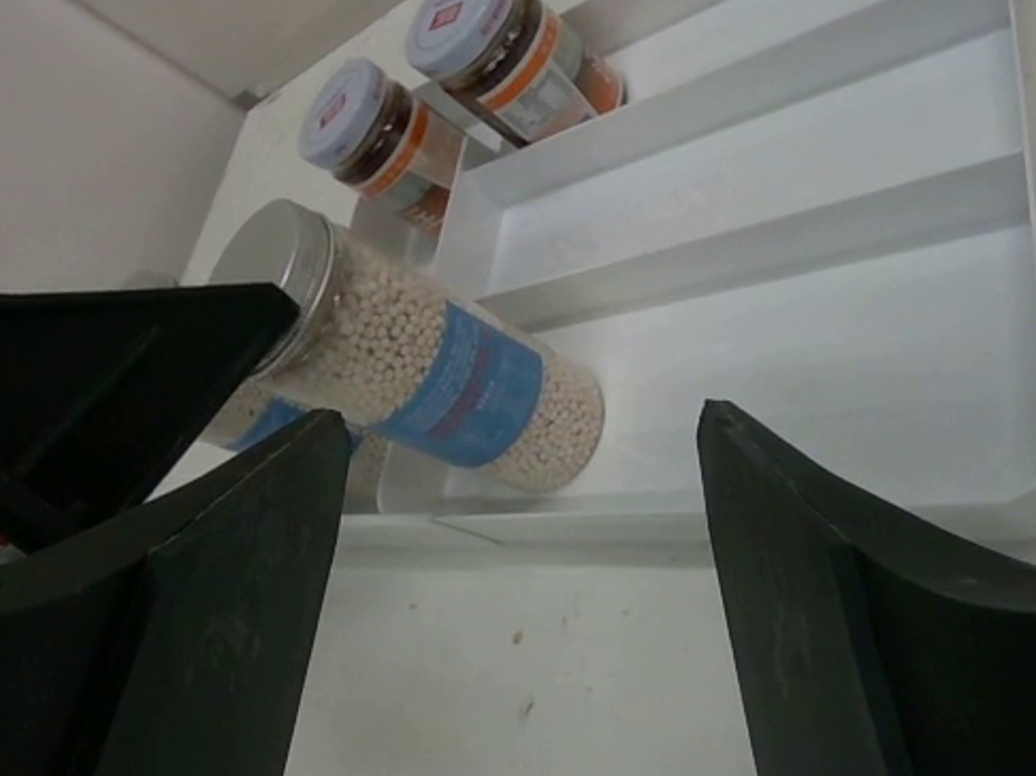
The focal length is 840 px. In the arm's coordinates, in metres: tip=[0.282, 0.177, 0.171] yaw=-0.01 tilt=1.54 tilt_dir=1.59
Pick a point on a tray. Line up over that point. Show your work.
Tray: pixel (813, 233)
Spot straight below the gripper: (893, 615)
Offset right in the picture: about 0.015 m (measured in the arm's xy plane; from this camera angle, the point appears left of the landing spot)
Offset up in the picture: about 0.123 m
Picture right, in the arm's axes = (cos(yaw), sin(yaw)) = (cos(-0.01), sin(-0.01)) = (1.000, -0.010)
Picture up, in the arm's axes = (-sin(yaw), cos(yaw)) = (0.010, 1.000)
Move = offset right * picture right + offset up * picture up = 0.015 * (1.000, -0.010) + 0.123 * (0.010, 1.000) = (0.016, 0.123) m
Goal = tip + move = (0.282, 0.177) + (0.016, 0.123) = (0.298, 0.300) m
Distance to move = sqrt(0.016^2 + 0.123^2) = 0.124 m
Lined up to begin with (within 0.02 m)? 0.124 >= 0.02, so no
